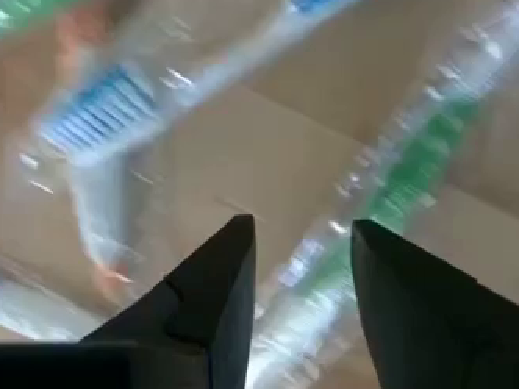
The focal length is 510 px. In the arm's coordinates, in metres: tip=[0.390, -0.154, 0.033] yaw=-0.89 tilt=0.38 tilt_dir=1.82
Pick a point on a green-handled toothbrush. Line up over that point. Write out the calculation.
Green-handled toothbrush: pixel (394, 185)
Spot straight below the gripper: (320, 217)
Error right in the picture ≈ 0.018 m
Error up in the picture ≈ 0.009 m
Picture right, in the arm's axes = (cos(yaw), sin(yaw)) = (cos(-0.89), sin(-0.89)) = (0.629, -0.777)
Picture up, in the arm's axes = (-sin(yaw), cos(yaw)) = (0.777, 0.629)
Move = error right * picture right + error up * picture up = 0.018 * (0.629, -0.777) + 0.009 * (0.777, 0.629) = (0.018, -0.008) m
New position = tip + move = (0.390, -0.154) + (0.018, -0.008) = (0.408, -0.162) m
Length of the move = sqrt(0.018^2 + (-0.008)^2) = 0.01970 m
Lined up before moving (within 0.02 m)? 0.01970 < 0.02, so yes
